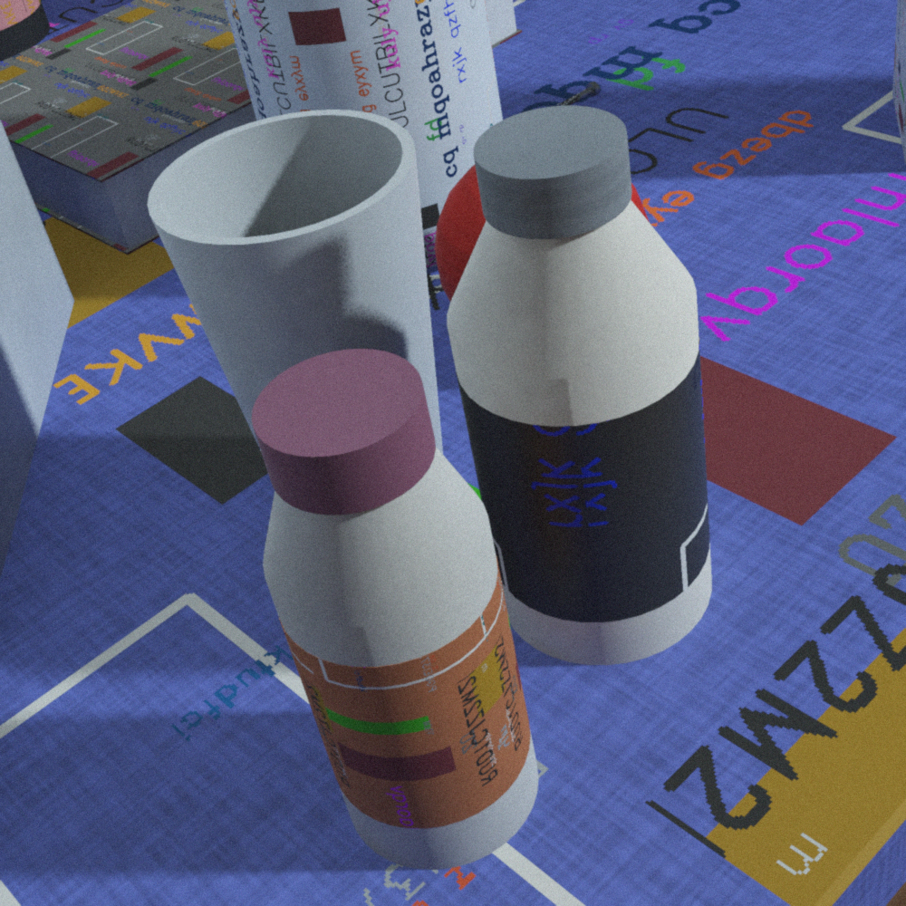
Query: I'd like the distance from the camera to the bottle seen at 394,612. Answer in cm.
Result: Approximately 23.0 centimeters
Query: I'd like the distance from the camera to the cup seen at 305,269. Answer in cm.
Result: Approximately 29.5 centimeters
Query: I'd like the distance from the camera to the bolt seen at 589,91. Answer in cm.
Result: Approximately 54.6 centimeters
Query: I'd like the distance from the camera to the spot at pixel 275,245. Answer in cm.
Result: Approximately 29.0 centimeters
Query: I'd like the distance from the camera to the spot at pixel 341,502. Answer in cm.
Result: Approximately 22.1 centimeters
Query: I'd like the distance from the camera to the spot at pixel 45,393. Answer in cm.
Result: Approximately 43.9 centimeters
